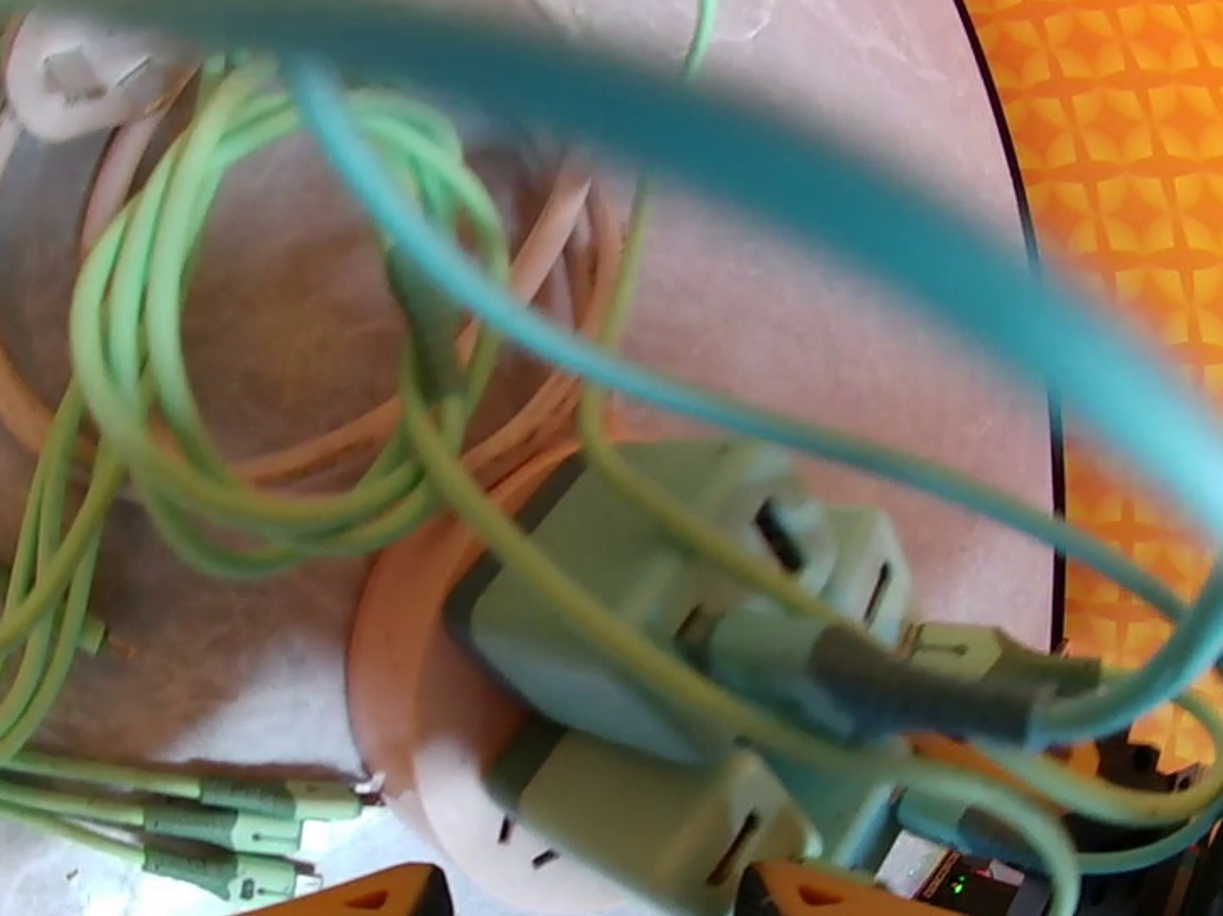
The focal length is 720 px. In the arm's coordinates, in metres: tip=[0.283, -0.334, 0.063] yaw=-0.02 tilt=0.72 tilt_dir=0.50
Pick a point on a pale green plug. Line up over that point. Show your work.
Pale green plug: at (641, 817)
Where the gripper would land: (461, 780)
Error right in the picture ≈ 0.014 m
Error up in the picture ≈ 0.003 m
Picture right, in the arm's axes = (cos(yaw), sin(yaw)) = (cos(-0.02), sin(-0.02)) = (1.000, -0.020)
Picture up, in the arm's axes = (-sin(yaw), cos(yaw)) = (0.020, 1.000)
Move = error right × picture right + error up × picture up = 0.014 × (1.000, -0.020) + 0.003 × (0.020, 1.000) = (0.014, 0.003) m
Target = tip + move = (0.283, -0.334) + (0.014, 0.003) = (0.297, -0.331) m
Length of the move = √(0.014² + 0.003²) = 0.014 m
Already lined up (within 0.02 m)? 0.014 < 0.02, so yes
